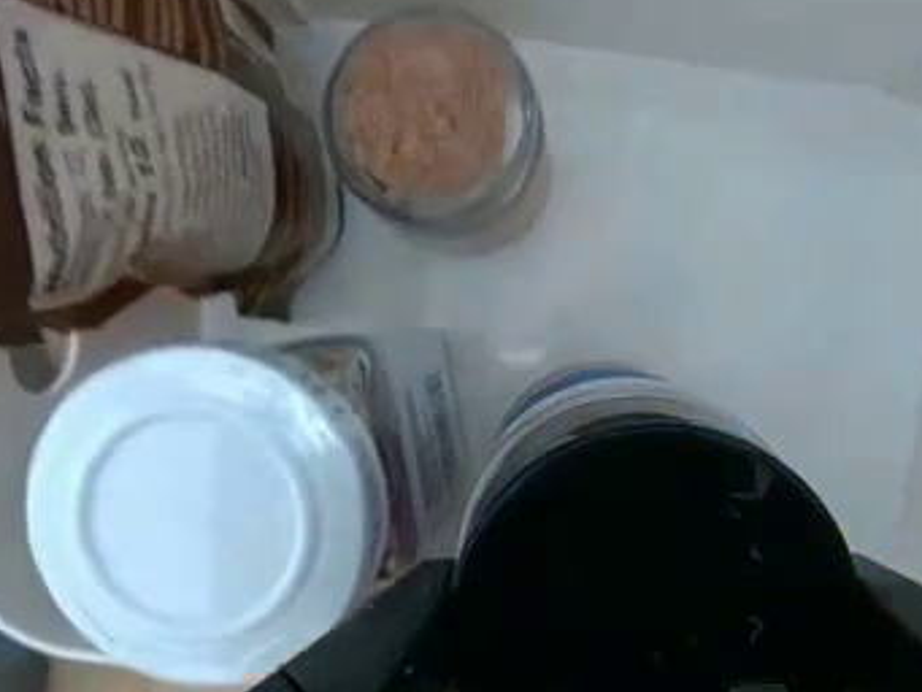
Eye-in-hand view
Operator: If the photo is trimmed a little at a time from the bottom, which of the black lid or the brown pouch gets cut off first?
Robot: The black lid
Operator: If a robot asked for the item further left, in the camera's view, chose wrongly, which did it take, the small spice jar near (439,114) or the brown pouch?
Robot: The small spice jar
Operator: If the robot exchanged the positions of the white-lidded jar near (204,512) and the black lid, would the black lid appear on the right or left of the white-lidded jar near (204,512)?
Robot: Left
Operator: A helper must lay a rope straight from the camera to one object. Which requires the longest rope, the black lid or the small spice jar near (439,114)?
Robot: The small spice jar
Operator: Ignoring the half of the frame that the black lid is in, which half remains to look at, right or left?
Robot: Left
Operator: To push the brown pouch off the nearer of the photo's left and right edges, which side of it do I poke, right or left?
Robot: Right
